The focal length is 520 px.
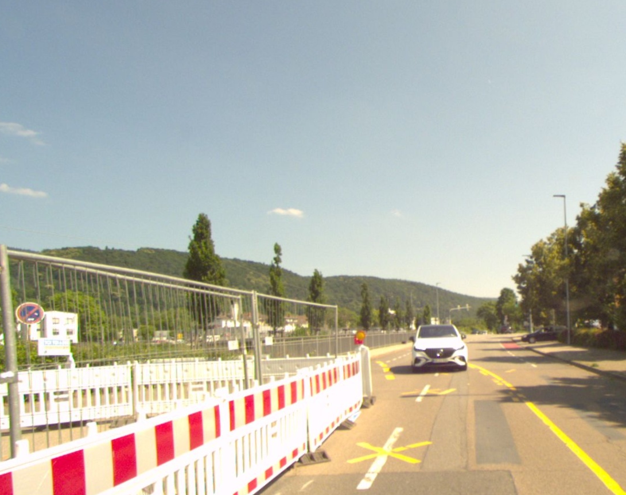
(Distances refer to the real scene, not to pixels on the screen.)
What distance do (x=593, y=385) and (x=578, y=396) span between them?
2346 mm

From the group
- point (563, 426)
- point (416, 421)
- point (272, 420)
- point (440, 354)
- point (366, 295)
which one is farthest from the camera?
point (366, 295)

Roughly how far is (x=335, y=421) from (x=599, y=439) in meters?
3.90

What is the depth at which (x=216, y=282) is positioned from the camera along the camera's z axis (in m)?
21.1

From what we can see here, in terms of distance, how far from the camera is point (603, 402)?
9597 mm

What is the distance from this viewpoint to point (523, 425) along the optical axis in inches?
303

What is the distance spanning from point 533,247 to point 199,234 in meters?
38.9

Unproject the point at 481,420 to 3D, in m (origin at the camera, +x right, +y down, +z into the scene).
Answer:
(2.97, 3.00, 8.48)

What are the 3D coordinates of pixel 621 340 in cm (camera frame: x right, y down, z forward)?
(1397, 399, 2089)

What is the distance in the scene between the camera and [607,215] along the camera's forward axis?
80.8ft

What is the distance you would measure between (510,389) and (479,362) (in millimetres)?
10218

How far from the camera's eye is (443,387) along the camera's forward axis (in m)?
13.4

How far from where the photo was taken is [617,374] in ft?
44.6

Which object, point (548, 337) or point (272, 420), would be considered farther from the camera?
point (548, 337)

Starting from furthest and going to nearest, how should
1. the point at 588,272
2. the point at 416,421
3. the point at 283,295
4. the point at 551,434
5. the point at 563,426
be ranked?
the point at 588,272 → the point at 283,295 → the point at 416,421 → the point at 563,426 → the point at 551,434

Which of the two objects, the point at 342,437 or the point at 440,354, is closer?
the point at 342,437

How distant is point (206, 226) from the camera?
70.8ft

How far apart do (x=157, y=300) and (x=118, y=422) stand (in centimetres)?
678

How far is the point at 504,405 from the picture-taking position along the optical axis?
32.6ft

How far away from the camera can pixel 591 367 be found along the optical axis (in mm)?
16012

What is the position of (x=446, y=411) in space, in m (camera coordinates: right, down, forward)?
(2.61, 3.14, 9.50)

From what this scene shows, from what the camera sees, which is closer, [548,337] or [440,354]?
[440,354]

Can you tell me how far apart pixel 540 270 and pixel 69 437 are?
47.1m
